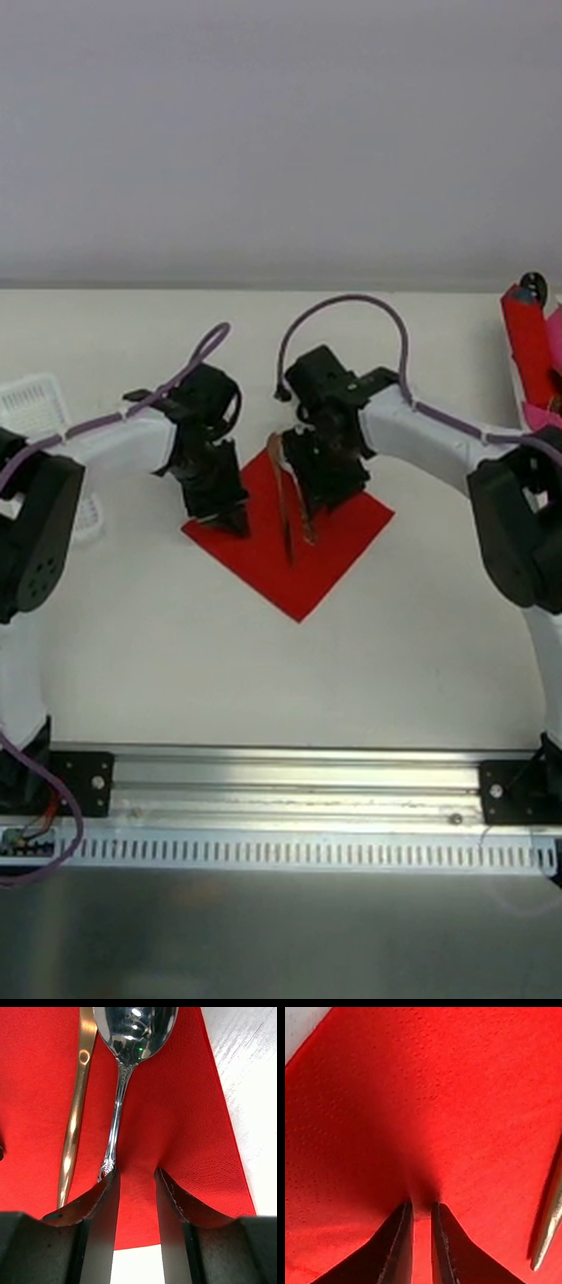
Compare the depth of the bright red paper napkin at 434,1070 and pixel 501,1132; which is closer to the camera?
the bright red paper napkin at 434,1070
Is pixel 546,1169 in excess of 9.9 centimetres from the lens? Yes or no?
yes
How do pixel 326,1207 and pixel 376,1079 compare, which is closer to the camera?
pixel 376,1079
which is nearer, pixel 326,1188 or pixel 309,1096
pixel 309,1096
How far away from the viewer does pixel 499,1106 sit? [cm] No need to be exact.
13 centimetres
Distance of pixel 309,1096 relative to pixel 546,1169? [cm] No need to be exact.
9 centimetres
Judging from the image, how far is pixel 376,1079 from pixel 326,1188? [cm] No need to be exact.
4 centimetres
